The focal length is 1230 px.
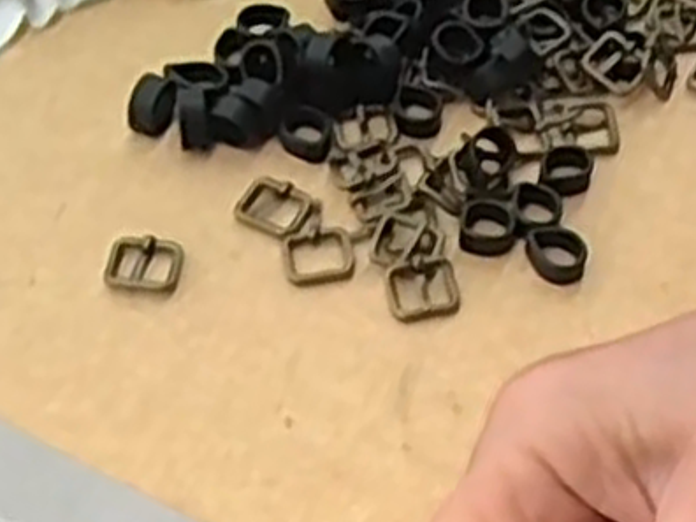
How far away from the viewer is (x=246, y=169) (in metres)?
0.425

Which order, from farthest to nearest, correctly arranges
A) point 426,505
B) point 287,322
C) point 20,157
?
point 20,157, point 287,322, point 426,505

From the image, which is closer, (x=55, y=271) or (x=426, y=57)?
(x=55, y=271)

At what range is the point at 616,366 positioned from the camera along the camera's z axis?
233 mm

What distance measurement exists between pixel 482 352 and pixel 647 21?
168mm

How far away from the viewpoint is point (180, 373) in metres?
0.378

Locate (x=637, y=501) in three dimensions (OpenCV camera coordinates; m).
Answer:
(0.054, 0.045, 0.226)

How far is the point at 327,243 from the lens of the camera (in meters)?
0.404

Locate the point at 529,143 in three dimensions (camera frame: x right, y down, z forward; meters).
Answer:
(0.064, -0.042, 0.431)

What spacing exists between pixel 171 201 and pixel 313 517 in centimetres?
12.5

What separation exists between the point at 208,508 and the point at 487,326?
0.334 ft

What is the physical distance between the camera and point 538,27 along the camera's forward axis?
0.457m

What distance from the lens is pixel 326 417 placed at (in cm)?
36.7

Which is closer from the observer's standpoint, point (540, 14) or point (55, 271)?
point (55, 271)

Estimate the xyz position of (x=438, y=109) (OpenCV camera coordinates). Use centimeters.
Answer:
(3.2, -5.4, 43.6)

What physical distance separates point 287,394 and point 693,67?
20.5 centimetres

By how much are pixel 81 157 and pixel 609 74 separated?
0.191 m

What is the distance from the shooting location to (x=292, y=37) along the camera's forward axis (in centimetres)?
42.9

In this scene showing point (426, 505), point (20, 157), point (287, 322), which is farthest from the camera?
point (20, 157)

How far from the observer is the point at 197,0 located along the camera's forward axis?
1.562 feet

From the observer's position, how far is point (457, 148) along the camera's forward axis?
0.425 metres

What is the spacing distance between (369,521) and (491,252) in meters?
0.101

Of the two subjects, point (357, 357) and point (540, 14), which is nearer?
point (357, 357)
